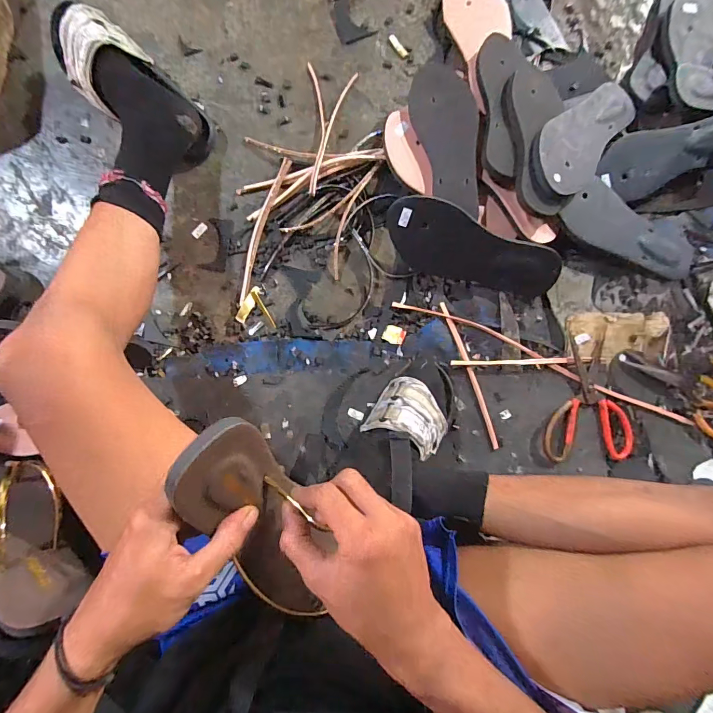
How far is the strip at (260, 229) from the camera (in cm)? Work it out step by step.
Edge pixels: (286, 157), (239, 303)
Real size: about 23.0 cm
Apparent size = sqrt((286 - 239)^2 + (303 - 157)^2) = 153 px
Focal length: about 390 px
Depth = focal length * real size / apparent size = 390 * 23.0 / 153 = 58.6 cm
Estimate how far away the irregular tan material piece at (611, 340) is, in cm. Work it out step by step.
Edge pixels: (566, 332), (670, 333)
Real size: about 15.7 cm
Apparent size = sqrt((670 - 566)^2 + (333 - 332)^2) = 104 px
Depth = focal length * real size / apparent size = 390 * 15.7 / 104 = 58.9 cm
